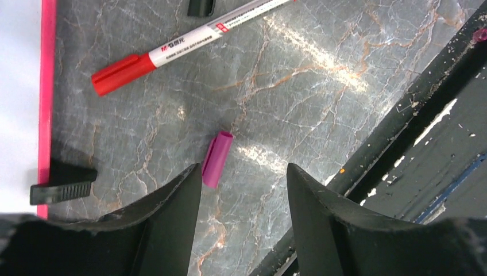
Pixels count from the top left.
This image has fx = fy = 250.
The approach-axis offset between the TCP and the purple marker cap at 220,144 is 2.7 centimetres.
To line up with the purple marker cap at 220,144, the gripper must shift left.
